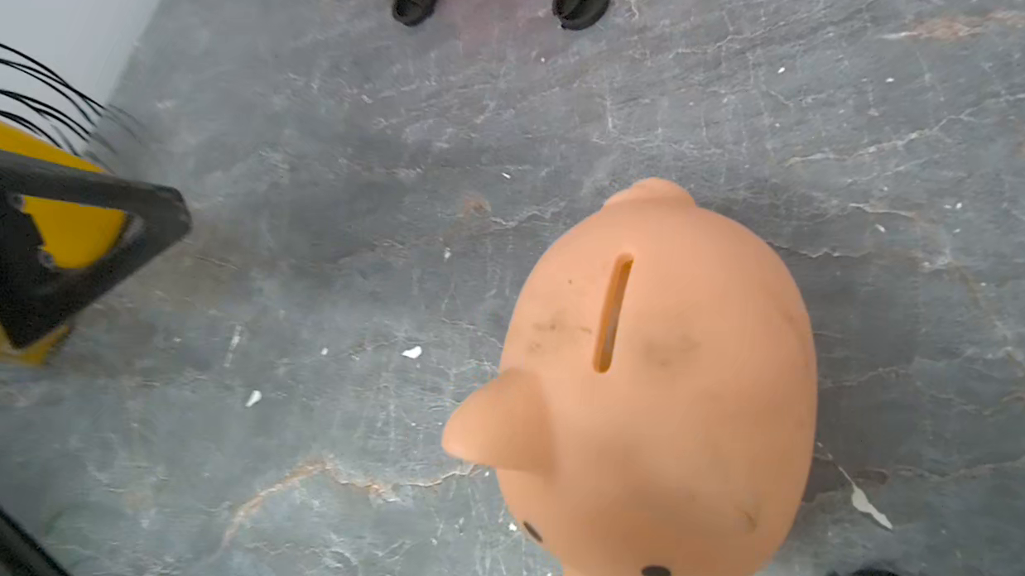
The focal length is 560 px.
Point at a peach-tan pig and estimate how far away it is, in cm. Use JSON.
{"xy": [642, 419], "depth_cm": 13.6}
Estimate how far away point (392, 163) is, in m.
0.353
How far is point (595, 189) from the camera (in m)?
0.287
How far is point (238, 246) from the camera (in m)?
0.389
